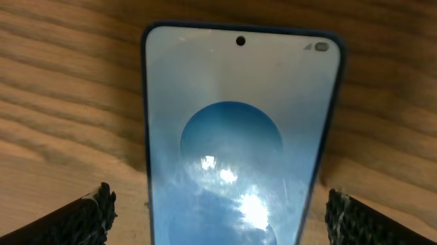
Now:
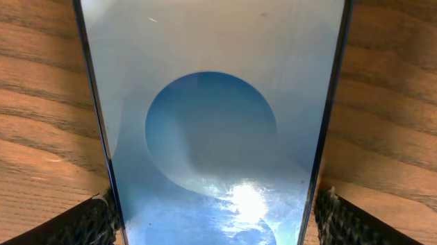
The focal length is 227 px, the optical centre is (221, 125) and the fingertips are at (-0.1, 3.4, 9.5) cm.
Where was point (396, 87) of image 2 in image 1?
[392, 118]
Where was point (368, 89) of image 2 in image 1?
[369, 119]
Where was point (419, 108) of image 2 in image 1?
[412, 136]
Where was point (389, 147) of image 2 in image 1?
[386, 166]
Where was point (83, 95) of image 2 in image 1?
[133, 108]
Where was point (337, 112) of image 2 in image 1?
[342, 135]
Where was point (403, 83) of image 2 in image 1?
[398, 115]
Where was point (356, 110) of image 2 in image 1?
[358, 135]
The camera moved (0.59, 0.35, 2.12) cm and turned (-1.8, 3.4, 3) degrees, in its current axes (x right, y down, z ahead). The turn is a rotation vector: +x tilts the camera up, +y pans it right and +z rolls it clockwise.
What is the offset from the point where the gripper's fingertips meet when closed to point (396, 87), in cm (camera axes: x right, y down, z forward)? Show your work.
Match in image 1: (392, 118)
Lens distortion: small
Without the rotation = (392, 118) rotated by (1.8, -3.4, -3) degrees = (371, 103)
Shift in x = 371 - 396 = -25 px
Pixels from centre = 371 - 221 = 150 px
Depth = (focal length · move right - pixels from centre · move ahead) / shift = (227 · 0.59 - 150 · 2.12) / (-25) = (133.93 - 318) / (-25) = -184.07 / (-25) = 7.4 cm
Right of the camera = (x - centre x) · depth / focal length = (396 - 221) · 7.4 / 227 = 5.7 cm
Down from the camera = (y - centre y) · depth / focal length = (87 - 125) · 7.4 / 227 = -1.2 cm
Offset = (right, down, depth) - fingertips = (5.7, -1.2, 7.4) - (-0.1, 3.4, 9.5) = (5.8, -4.6, -2.1) cm
Between the fingers? no
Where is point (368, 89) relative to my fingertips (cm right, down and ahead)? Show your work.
Match in image 1: (369, 119)
Lens distortion: small
Without the rotation = (369, 119) rotated by (1.8, -3.4, -3) degrees = (350, 105)
Shift in x = 350 - 368 = -18 px
Pixels from centre = 350 - 221 = 129 px
Depth = (focal length · move right - pixels from centre · move ahead) / shift = (227 · 0.59 - 129 · 2.12) / (-18) = (133.93 - 273.48) / (-18) = -139.55 / (-18) = 7.8 cm
Right of the camera = (x - centre x) · depth / focal length = (368 - 221) · 7.8 / 227 = 5.1 cm
Down from the camera = (y - centre y) · depth / focal length = (89 - 125) · 7.8 / 227 = -1.2 cm
Offset = (right, down, depth) - fingertips = (5.1, -1.2, 7.8) - (-0.1, 3.4, 9.5) = (5.2, -4.6, -1.7) cm
Between the fingers? no
